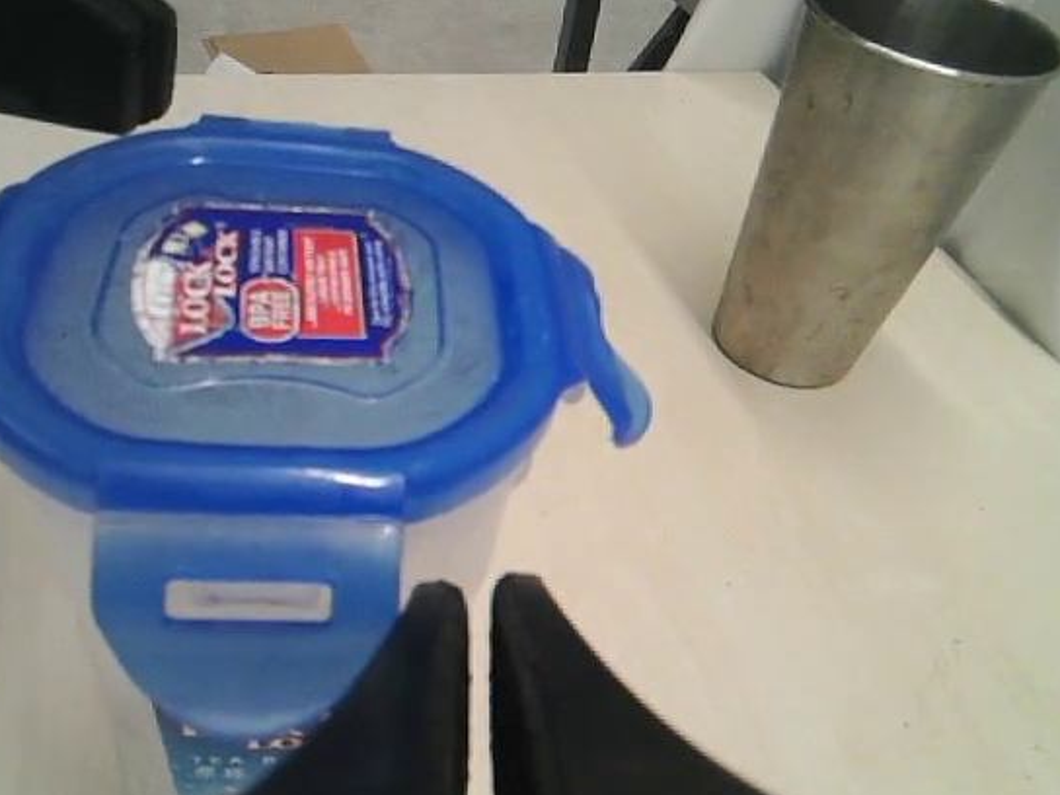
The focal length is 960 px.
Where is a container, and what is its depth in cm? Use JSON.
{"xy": [279, 351], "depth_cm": 12.5}
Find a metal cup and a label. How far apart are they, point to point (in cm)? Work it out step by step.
Metal cup: pixel (907, 88), depth ≈ 31.0 cm
Label: pixel (236, 279), depth ≈ 13.5 cm
Gap in the image plane ≈ 19.7 cm
Depth gap = 31.0 - 13.5 = 17.5 cm
Straight-line distance = sqrt(gap in the image plane^2 + depth gap^2) = sqrt(19.7^2 + 17.5^2) = 26.4 cm
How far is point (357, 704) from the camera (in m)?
0.085
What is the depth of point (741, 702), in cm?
29.9
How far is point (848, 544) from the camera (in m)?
0.351
